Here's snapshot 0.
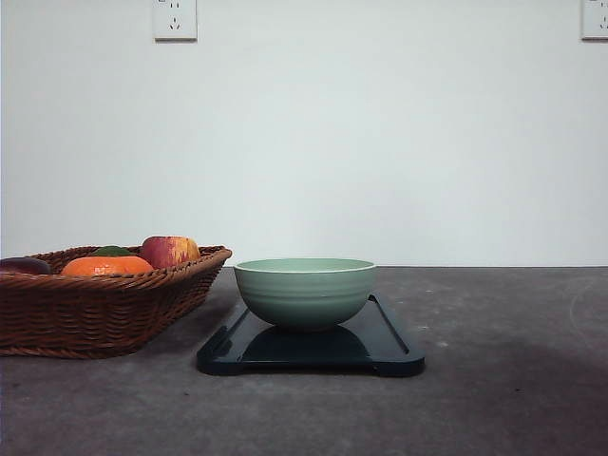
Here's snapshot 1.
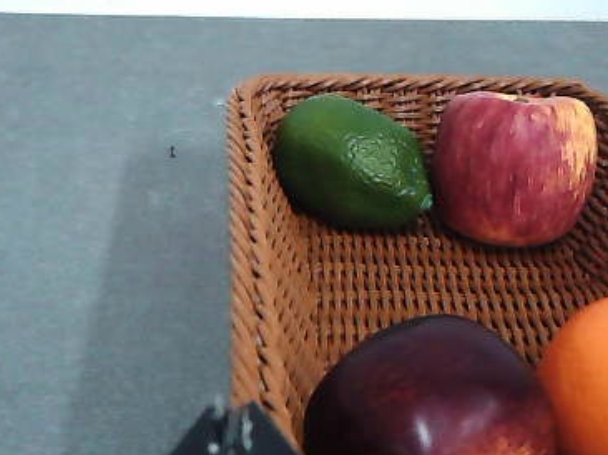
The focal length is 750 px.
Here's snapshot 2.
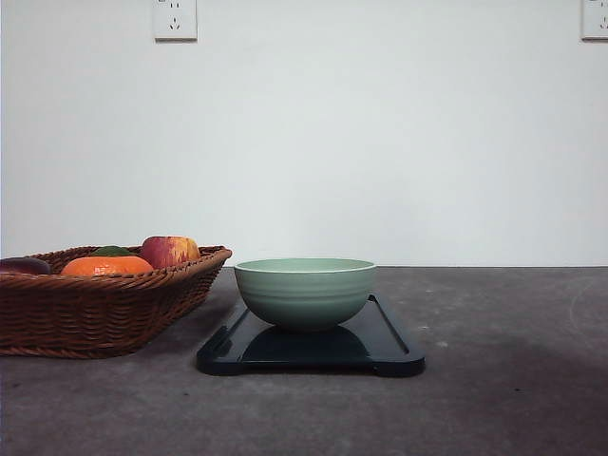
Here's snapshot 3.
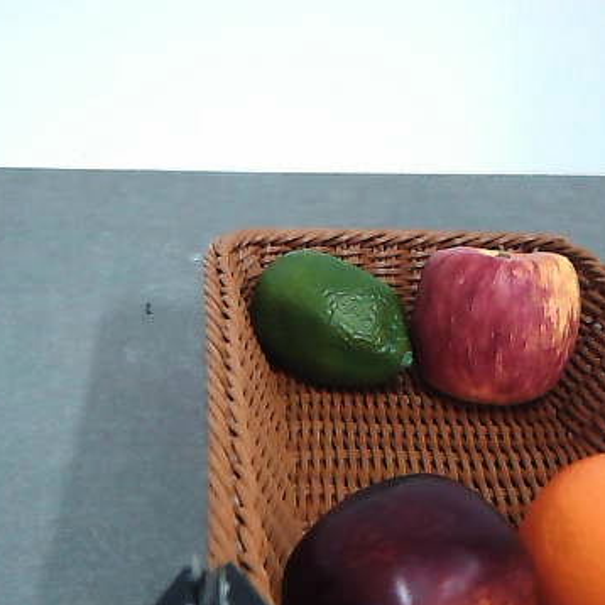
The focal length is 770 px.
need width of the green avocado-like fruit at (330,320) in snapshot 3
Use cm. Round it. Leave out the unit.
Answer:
6
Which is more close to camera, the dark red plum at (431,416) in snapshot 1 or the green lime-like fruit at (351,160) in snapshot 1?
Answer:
dark red plum
